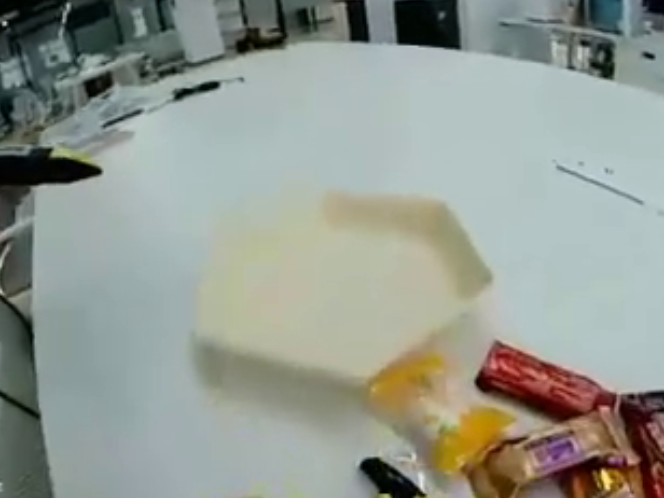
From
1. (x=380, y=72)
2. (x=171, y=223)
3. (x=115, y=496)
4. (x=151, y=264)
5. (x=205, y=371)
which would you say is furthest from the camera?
(x=380, y=72)

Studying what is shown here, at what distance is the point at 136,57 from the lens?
195.95 inches

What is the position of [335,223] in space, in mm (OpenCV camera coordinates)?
(3, -24, 415)

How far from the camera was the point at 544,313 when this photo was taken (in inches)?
11.52

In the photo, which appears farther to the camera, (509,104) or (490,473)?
(509,104)

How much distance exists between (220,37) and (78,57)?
80.10 inches

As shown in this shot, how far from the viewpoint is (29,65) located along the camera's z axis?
5.00 m

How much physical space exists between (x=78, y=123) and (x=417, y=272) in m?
1.26

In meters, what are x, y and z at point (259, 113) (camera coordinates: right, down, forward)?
(-0.141, -0.268, 0.860)

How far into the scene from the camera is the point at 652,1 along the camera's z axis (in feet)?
8.62

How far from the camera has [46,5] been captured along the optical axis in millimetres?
4784

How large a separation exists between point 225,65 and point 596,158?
1.45 m

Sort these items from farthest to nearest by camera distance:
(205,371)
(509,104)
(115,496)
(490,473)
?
(509,104) → (205,371) → (115,496) → (490,473)

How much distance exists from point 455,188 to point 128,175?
1.678 feet

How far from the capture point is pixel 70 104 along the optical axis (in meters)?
4.81

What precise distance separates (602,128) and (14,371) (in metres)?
0.82

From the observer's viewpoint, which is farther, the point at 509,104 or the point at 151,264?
the point at 509,104

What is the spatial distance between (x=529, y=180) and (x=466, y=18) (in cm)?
262.7

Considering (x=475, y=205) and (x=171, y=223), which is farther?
(x=171, y=223)

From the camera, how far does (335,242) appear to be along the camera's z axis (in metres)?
0.40

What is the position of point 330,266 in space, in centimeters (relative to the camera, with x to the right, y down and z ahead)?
(-0.1, 1.4, 36.8)

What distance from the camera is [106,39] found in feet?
17.49

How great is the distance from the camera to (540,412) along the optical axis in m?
0.22
